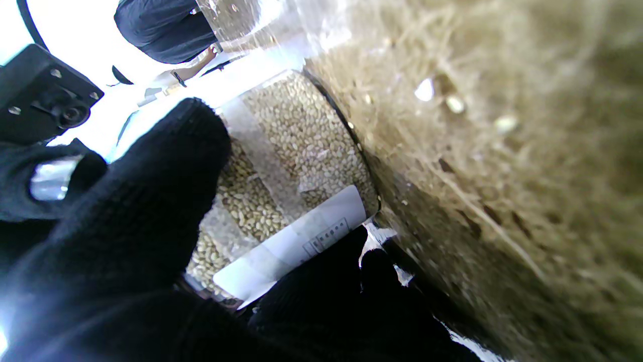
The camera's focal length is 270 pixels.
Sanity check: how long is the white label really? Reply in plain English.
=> I'd guess 61mm.
